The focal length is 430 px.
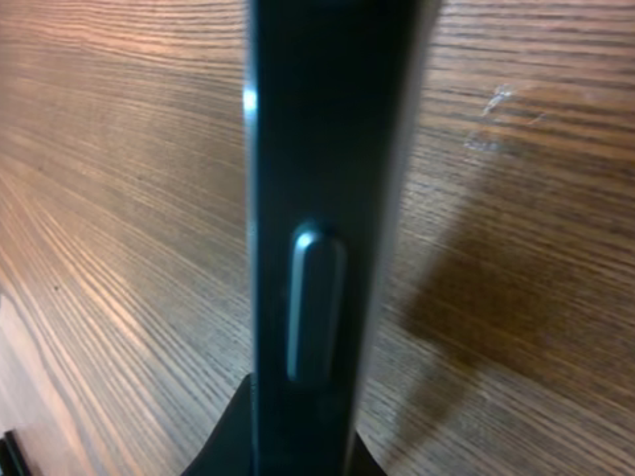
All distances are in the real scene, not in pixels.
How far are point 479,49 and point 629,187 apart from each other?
4.9 cm

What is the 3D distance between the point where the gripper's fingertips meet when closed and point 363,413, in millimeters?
56

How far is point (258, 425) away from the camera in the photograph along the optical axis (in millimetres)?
61

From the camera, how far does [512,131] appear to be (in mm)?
111

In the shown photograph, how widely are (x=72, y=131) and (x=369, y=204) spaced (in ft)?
0.954

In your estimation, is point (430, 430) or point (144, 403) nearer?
point (430, 430)

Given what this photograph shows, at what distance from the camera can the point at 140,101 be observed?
219 millimetres

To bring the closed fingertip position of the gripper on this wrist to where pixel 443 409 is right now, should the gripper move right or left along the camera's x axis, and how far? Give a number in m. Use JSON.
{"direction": "right", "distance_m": 0.042}

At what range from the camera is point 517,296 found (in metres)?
0.111

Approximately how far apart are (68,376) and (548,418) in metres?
0.302

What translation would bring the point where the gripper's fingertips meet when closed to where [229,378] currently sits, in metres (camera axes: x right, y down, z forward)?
(-0.031, 0.026, 0.087)

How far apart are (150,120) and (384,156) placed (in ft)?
0.658

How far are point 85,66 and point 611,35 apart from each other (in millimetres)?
273

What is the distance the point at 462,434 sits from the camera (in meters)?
0.121

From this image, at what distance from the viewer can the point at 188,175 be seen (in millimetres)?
194

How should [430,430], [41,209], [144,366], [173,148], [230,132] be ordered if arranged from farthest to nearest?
1. [41,209]
2. [144,366]
3. [173,148]
4. [230,132]
5. [430,430]

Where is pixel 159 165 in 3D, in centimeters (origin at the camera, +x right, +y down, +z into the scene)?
(-7.9, -3.6, 20.9)

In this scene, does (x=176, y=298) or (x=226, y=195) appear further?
(x=176, y=298)

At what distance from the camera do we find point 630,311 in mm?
98

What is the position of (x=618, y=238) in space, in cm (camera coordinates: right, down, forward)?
(6.6, 0.0, 9.8)

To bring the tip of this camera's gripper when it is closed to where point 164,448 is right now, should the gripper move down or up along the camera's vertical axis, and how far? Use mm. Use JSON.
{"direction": "down", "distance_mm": 74}

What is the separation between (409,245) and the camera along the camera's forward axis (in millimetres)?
129

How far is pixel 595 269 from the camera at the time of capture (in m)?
0.101

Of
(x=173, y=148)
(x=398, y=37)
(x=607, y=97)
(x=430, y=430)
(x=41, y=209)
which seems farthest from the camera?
(x=41, y=209)

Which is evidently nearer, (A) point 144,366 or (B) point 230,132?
(B) point 230,132

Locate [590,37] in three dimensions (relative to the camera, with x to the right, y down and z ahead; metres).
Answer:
(0.062, -0.045, 0.101)
